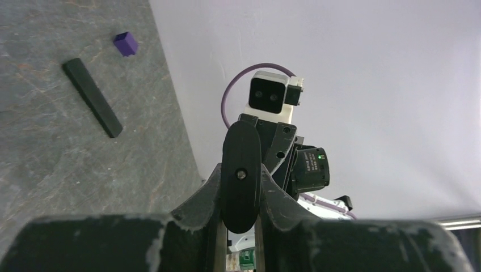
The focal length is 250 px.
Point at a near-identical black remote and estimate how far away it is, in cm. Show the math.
Pixel: (92, 97)
Edges: (69, 60), (118, 134)
Size in the image = √((118 − 69)² + (134 − 60)²) = 89 px
Physical size ≈ 15.1 cm
Depth = focal length × physical size ÷ size in the image = 250 × 15.1 ÷ 89 = 42.4 cm
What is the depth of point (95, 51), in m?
0.475
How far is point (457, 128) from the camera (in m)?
0.760
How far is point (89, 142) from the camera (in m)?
0.419
